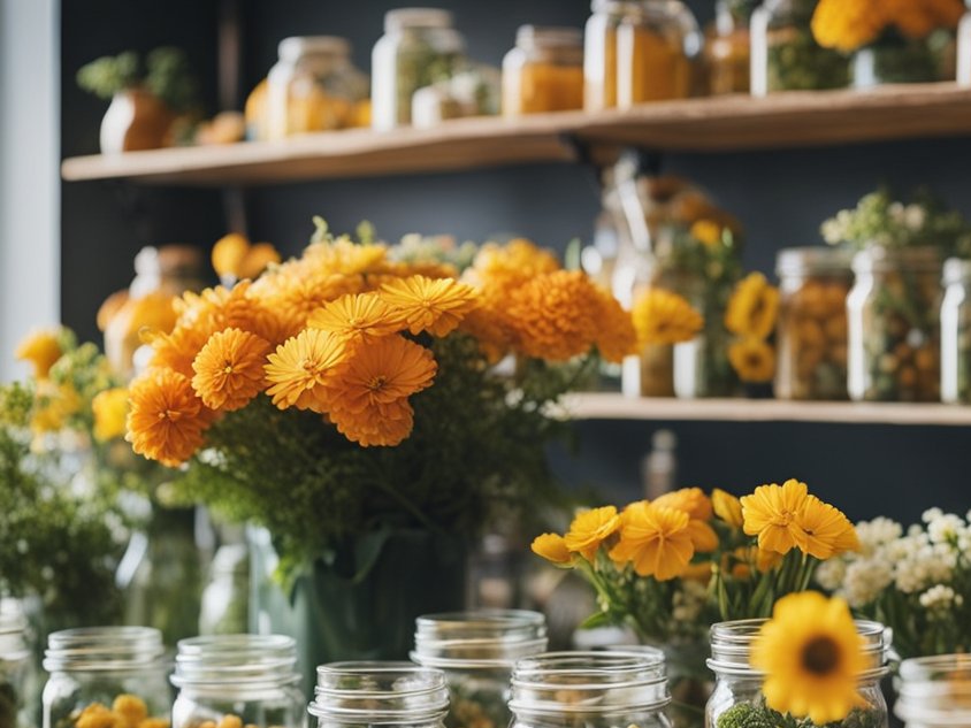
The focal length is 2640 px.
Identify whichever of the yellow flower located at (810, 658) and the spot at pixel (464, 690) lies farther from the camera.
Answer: spot at pixel (464, 690)
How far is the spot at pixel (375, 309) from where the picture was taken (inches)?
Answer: 58.6
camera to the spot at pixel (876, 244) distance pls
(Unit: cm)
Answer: 177.2
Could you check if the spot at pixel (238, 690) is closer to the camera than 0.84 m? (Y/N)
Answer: N
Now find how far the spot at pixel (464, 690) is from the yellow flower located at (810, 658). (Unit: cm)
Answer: 33.5
